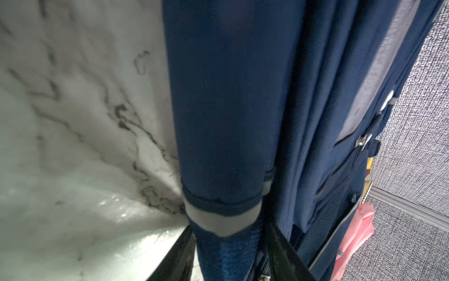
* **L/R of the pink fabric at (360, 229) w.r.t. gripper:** right
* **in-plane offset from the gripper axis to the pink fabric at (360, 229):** right by 29.5 centimetres; down by 23.0 centimetres
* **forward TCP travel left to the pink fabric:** 16.2 centimetres
